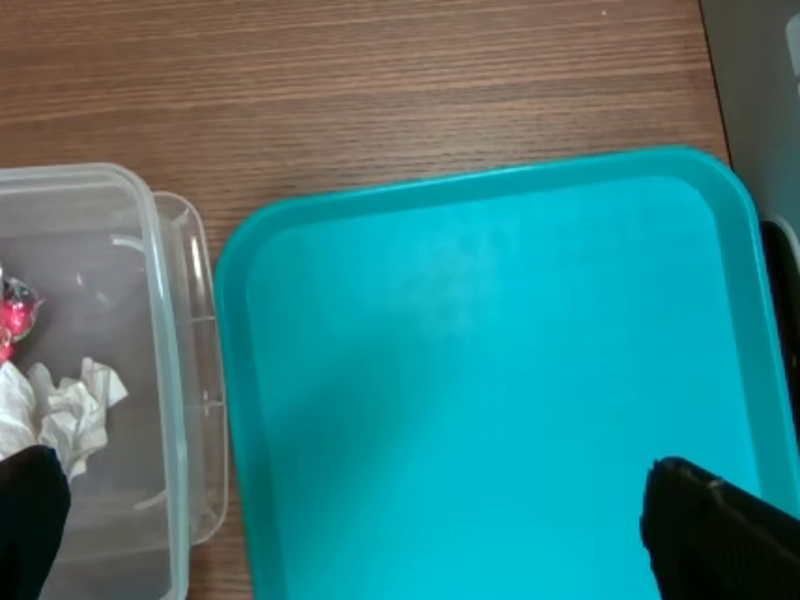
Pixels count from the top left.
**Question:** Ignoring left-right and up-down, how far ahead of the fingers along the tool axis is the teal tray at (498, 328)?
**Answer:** The teal tray at (498, 328) is 22.1 cm ahead.

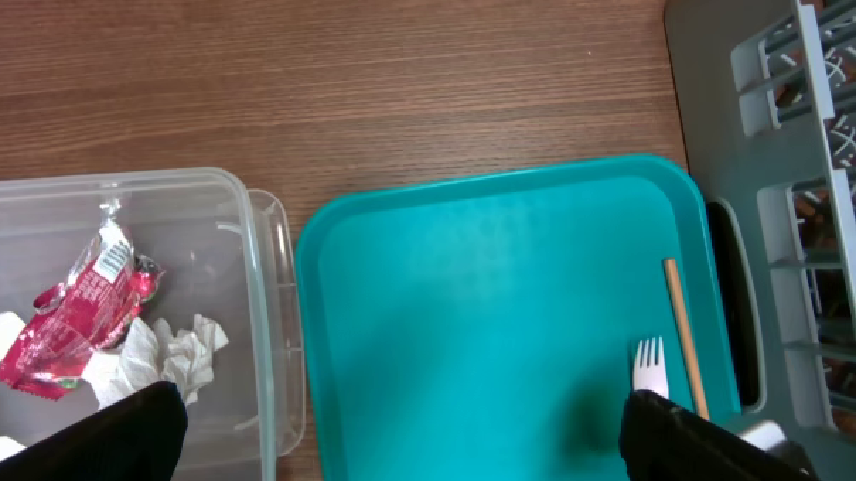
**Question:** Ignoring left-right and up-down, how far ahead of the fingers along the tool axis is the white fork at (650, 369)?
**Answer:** The white fork at (650, 369) is 19.1 cm ahead.

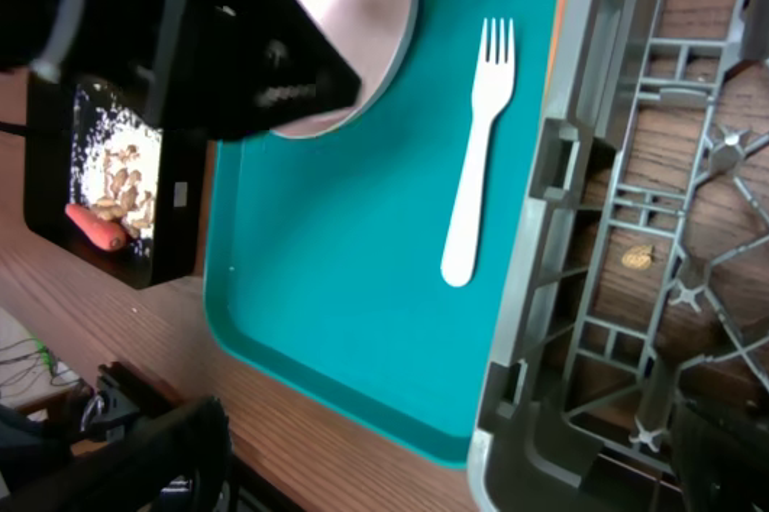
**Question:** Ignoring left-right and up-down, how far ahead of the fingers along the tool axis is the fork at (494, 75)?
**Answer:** The fork at (494, 75) is 22.2 cm ahead.

